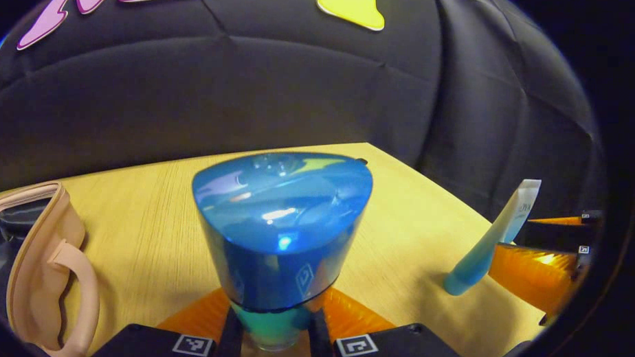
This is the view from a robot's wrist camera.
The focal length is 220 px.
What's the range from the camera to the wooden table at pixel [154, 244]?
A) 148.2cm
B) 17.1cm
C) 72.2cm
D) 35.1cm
B
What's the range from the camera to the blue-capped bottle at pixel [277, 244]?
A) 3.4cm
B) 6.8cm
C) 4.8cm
C
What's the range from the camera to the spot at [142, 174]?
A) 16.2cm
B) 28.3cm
B
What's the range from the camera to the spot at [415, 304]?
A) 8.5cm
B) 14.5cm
B
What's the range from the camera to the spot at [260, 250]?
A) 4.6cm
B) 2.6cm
A
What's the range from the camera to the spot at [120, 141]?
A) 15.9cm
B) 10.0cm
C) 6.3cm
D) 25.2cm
D
